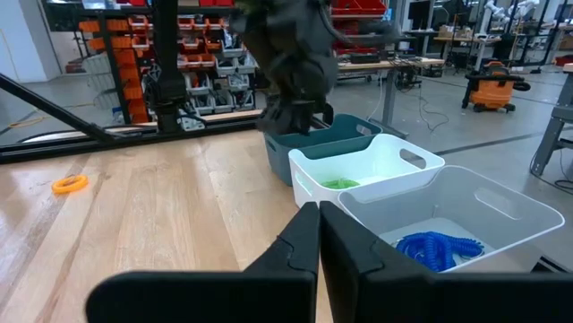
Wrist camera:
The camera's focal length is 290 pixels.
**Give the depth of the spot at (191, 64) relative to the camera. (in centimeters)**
Looks like 216.2 centimeters.

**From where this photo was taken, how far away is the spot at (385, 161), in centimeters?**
I'd say 49.6 centimeters.

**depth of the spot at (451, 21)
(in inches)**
Depth: 204.6 inches.

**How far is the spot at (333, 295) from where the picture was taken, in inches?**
The depth is 3.3 inches.

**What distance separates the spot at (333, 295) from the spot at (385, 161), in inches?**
The distance is about 17.4 inches.

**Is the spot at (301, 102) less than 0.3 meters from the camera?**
no

